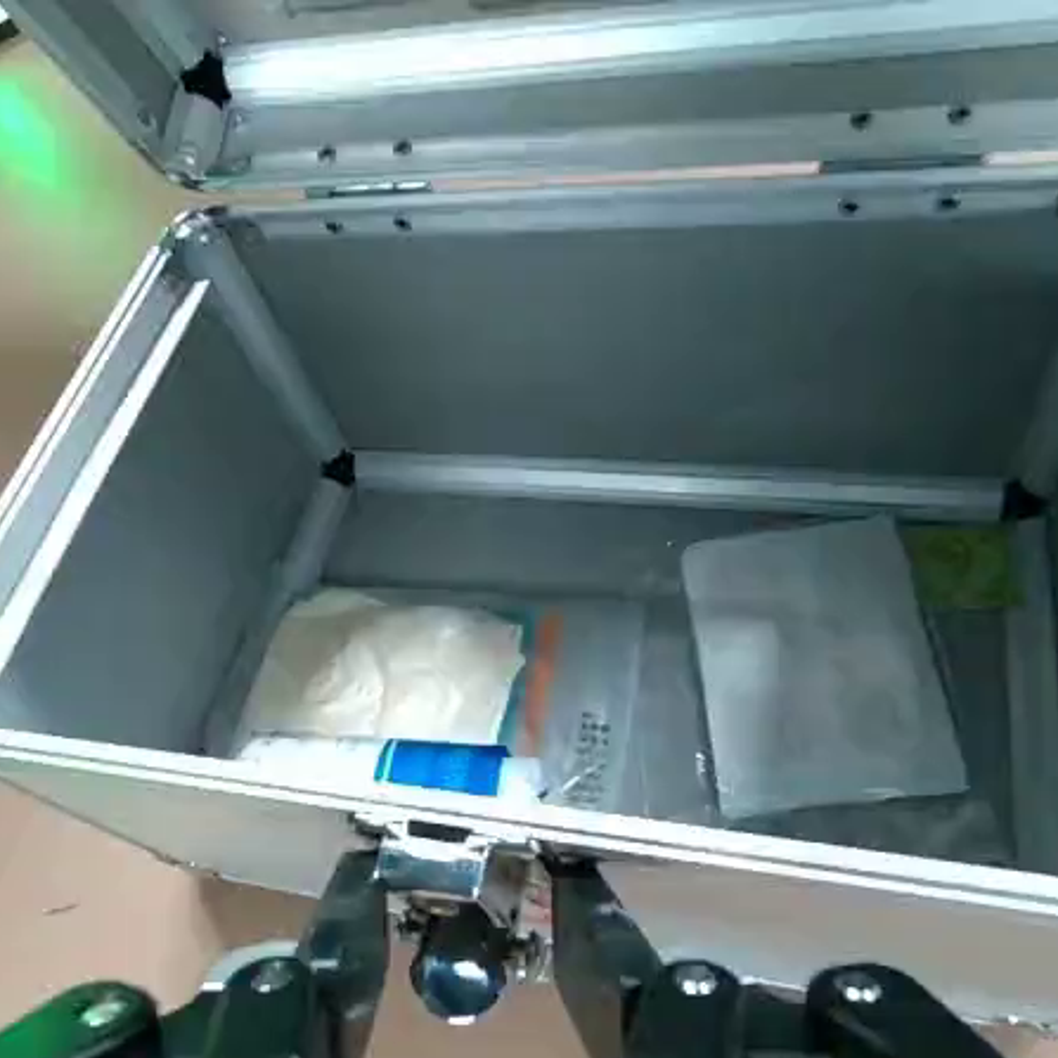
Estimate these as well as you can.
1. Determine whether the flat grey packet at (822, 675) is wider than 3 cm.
Yes.
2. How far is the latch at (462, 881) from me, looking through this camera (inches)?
Around 5.7 in.
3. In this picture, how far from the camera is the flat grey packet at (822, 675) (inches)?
Around 10.4 in.
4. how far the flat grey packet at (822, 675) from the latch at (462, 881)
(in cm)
Around 15.4 cm.
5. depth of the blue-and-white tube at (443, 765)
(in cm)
Around 24.6 cm.
